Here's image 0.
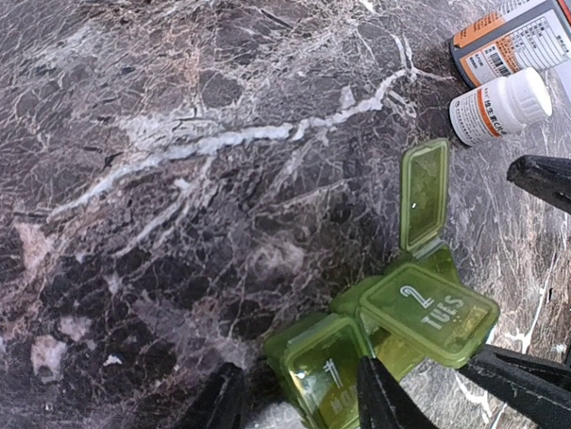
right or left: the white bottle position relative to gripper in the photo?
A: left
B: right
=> B: right
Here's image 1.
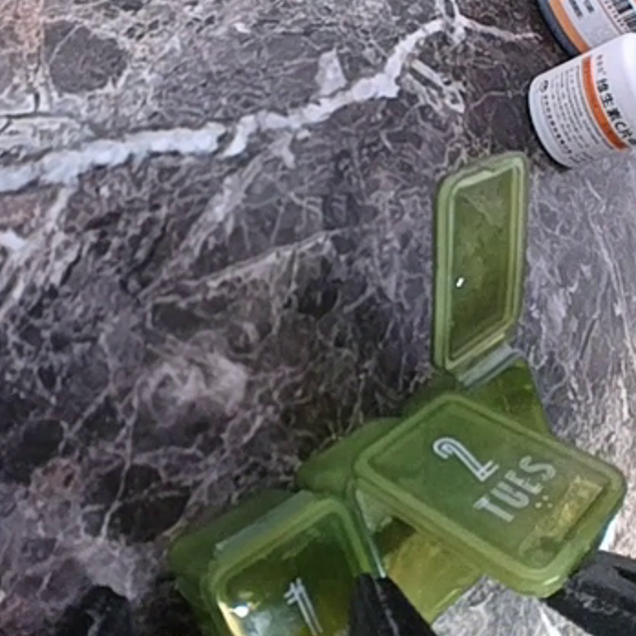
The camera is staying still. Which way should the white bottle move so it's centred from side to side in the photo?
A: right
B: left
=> B: left
